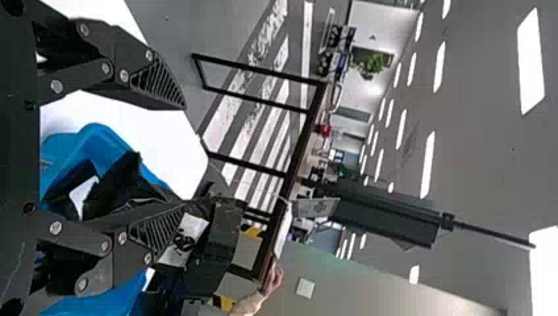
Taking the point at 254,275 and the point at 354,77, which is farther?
the point at 354,77

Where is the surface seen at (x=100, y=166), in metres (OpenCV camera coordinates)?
(-0.288, 0.016, 0.456)

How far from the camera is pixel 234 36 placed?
2.44 meters

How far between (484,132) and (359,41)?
668.7 centimetres

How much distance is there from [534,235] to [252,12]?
285.5 cm

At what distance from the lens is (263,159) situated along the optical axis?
460.3 cm

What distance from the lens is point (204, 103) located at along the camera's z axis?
2.29 meters

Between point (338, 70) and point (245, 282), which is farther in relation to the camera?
point (338, 70)

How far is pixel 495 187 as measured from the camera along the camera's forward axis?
9.537 ft

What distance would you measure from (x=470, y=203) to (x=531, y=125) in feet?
3.50

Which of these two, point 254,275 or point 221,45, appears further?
point 221,45

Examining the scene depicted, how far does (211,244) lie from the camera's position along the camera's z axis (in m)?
0.24

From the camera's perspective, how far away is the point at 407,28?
8773 millimetres

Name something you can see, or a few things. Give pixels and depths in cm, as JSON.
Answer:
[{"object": "leafy plant", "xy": [373, 62], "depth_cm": 856.8}]

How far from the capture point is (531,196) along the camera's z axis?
2383 mm

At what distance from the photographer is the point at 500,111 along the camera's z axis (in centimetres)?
323.0

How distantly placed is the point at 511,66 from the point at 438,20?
4.54 m

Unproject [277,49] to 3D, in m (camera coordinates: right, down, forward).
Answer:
(-0.029, -1.374, 3.630)
